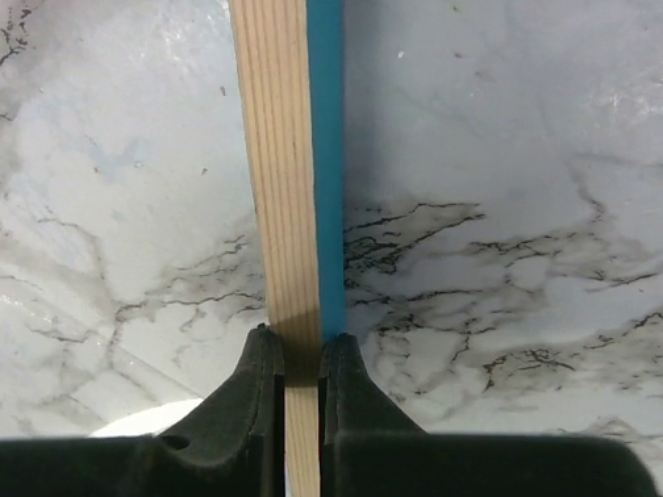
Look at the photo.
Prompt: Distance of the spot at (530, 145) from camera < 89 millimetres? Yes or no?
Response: No

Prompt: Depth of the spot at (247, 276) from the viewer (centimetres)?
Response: 15.9 centimetres from the camera.

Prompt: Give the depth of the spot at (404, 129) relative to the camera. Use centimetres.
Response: That's 12.2 centimetres.

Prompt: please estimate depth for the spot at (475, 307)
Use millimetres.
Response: Estimated at 140 millimetres.

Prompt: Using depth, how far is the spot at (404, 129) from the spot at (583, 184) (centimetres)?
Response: It's about 4.2 centimetres.

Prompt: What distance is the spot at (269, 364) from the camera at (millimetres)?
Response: It's 112 millimetres away.

